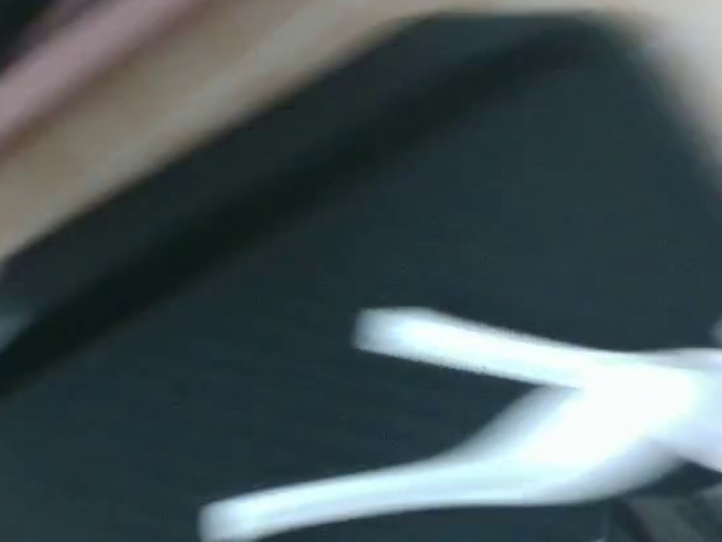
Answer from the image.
1. What's the camera's distance to pixel <473, 196>? Give it in centimetres.
41.3 cm.
2. What's the range from the camera to pixel <364, 410>? Give it in centimetres.
40.1 cm.
3. How far does pixel <223, 405> lie from the point of view of this shot? Give it in centimetres.
40.0 cm.
4. Could you estimate how far pixel <512, 371> is from the camera? Give it in centimetres.
40.3 cm.
